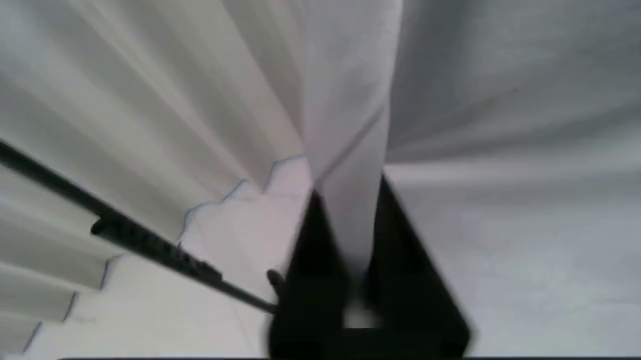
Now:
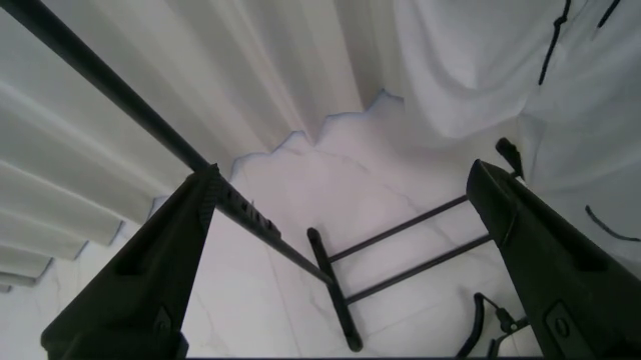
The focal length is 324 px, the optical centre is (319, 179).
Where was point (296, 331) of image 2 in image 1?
out of view
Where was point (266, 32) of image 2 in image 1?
[193, 88]
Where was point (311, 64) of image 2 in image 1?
[245, 112]
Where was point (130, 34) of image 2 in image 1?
[57, 107]
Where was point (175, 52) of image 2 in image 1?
[106, 118]
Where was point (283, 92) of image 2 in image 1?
[222, 141]
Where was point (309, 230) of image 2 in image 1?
[268, 271]
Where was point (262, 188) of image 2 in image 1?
[218, 239]
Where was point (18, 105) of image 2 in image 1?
out of view
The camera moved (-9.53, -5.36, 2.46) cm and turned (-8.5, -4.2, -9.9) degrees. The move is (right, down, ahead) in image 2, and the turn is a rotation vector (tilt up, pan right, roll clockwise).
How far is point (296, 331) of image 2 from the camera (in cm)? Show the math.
Match in image 1: out of view, so can't triangulate
Depth by eye ≈ 99.7 cm
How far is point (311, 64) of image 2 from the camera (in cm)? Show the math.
Match in image 1: (245, 112)
Lens distortion: small
With the camera's turn undone = (245, 112) rotated by (8.5, 4.2, 9.9) degrees = (284, 51)
Parallax in x = 284 − 311 = -27 px
Pixels from centre = 284 − 319 = -35 px
Depth = (focal length × move right − pixels from centre × move ahead) / parallax = (324 × (-9.53) − (-35) × 2.46) / (-27) = (-3087.72 − (-86.1)) / (-27) = -3001.62 / (-27) = 111.2 cm
